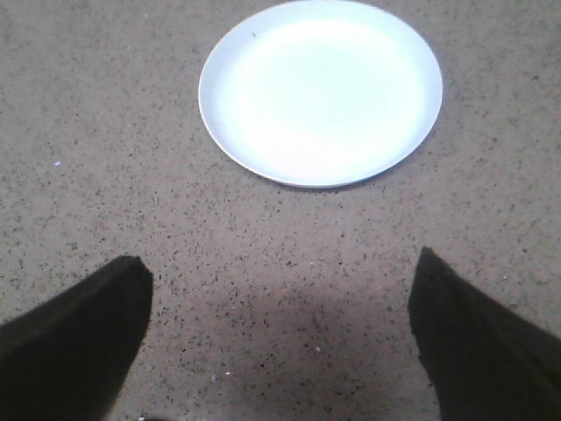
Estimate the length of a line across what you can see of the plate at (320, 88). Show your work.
True size ≈ 18.1 cm
Edge pixels: (198, 94), (442, 94)
Size in pixels = 442 - 198 = 244 px
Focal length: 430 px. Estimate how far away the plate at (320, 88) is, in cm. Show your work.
Depth = focal length · true size / size in pixels = 430 · 18.1 / 244 = 31.9 cm
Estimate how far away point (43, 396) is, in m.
0.07
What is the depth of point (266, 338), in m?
0.26
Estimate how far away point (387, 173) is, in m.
0.31
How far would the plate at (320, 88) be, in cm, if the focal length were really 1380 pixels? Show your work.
Depth = focal length · true size / size in pixels = 1380 · 18.1 / 244 = 102.4 cm
